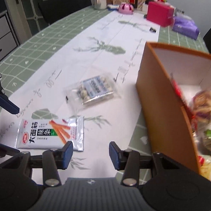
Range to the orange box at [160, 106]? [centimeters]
I'd estimate 18.5 cm.
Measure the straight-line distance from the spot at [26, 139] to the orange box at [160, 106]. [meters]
Roughly 0.240 m in a straight line.
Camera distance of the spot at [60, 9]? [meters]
It's 0.626 m away.
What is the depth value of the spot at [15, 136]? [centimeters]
Its depth is about 22.1 cm.
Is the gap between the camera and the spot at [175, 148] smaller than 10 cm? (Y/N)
N
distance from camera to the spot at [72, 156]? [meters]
Maybe 0.211 m.
